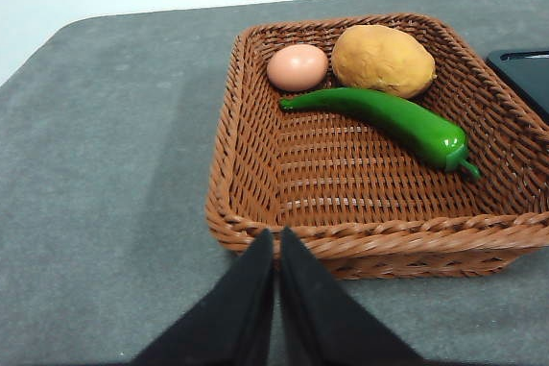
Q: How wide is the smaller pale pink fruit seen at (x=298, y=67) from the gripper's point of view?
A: Approximately 5.6cm.
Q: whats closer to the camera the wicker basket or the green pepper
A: The wicker basket.
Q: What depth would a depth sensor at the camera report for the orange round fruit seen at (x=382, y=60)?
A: Approximately 35.9cm.
